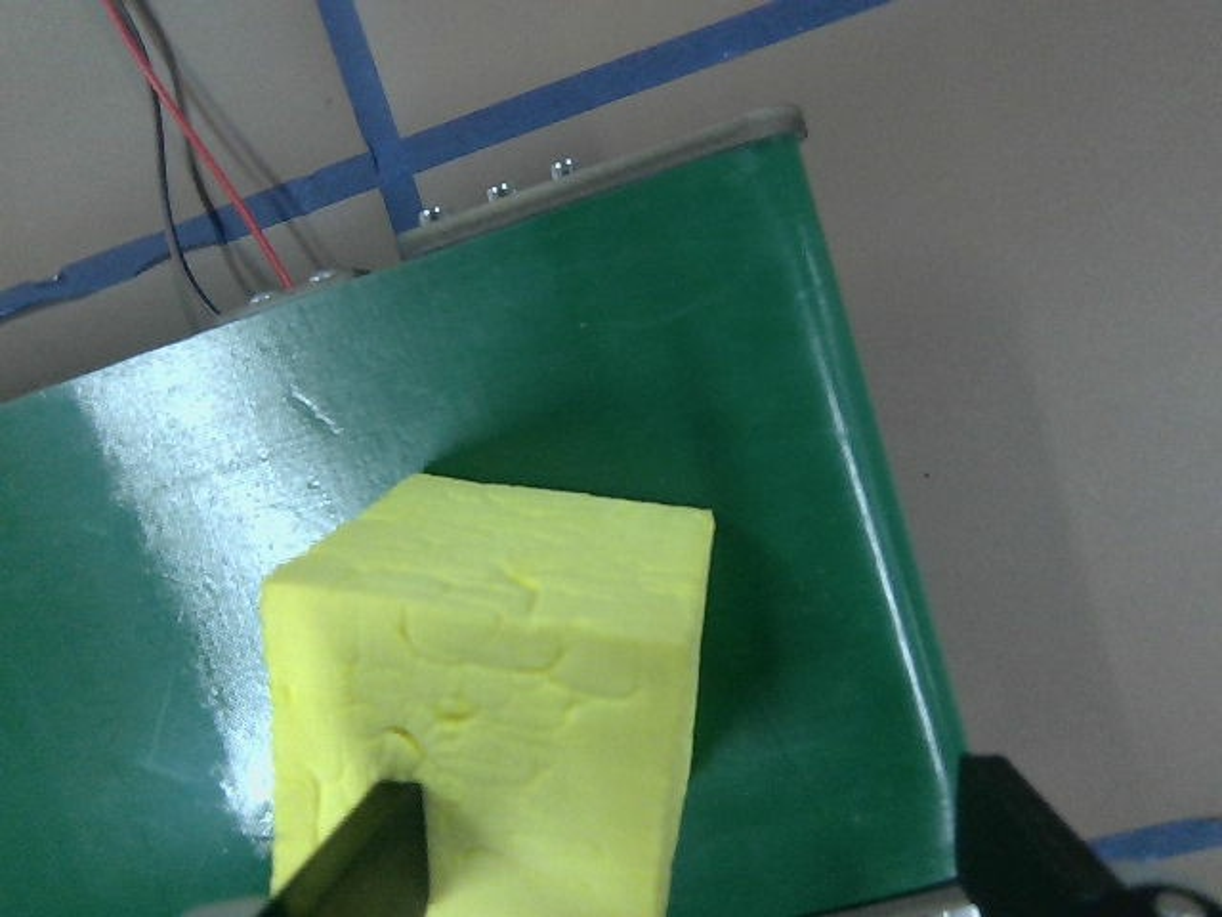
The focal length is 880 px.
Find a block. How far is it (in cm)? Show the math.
Location: (487, 698)
Edge pixels: (270, 695), (695, 695)
Size in the image = 695 − 270 = 425 px
Actual size ≈ 6.4 cm
Depth = focal length × actual size / size in the image = 880 × 6.4 / 425 = 13.3 cm
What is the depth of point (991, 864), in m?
0.131
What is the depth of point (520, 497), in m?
0.168
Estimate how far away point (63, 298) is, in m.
0.257
